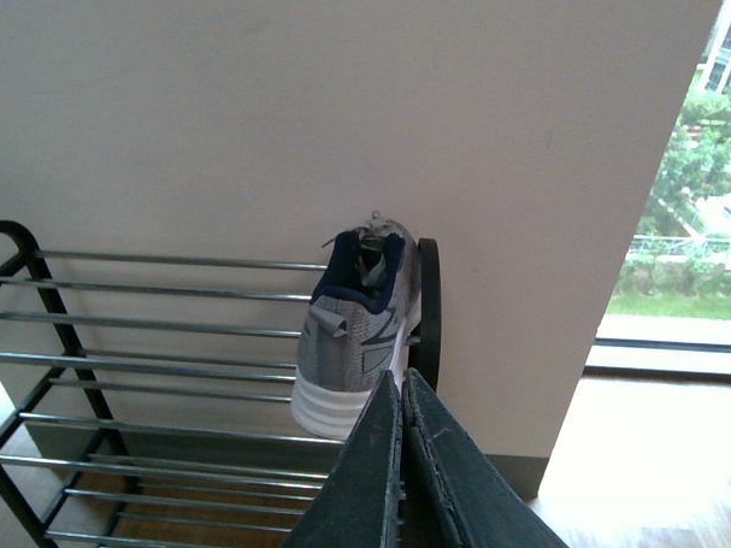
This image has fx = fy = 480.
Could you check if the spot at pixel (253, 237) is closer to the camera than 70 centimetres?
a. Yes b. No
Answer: a
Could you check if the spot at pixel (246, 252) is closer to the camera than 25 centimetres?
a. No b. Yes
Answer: a
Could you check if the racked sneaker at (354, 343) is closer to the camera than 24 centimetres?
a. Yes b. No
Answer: b
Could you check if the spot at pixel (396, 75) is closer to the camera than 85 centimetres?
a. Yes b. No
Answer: a
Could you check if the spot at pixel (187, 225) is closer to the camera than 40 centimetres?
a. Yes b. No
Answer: b
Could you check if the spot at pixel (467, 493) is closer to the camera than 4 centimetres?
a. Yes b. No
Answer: b
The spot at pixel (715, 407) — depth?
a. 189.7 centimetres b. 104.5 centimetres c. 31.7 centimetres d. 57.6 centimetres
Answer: b
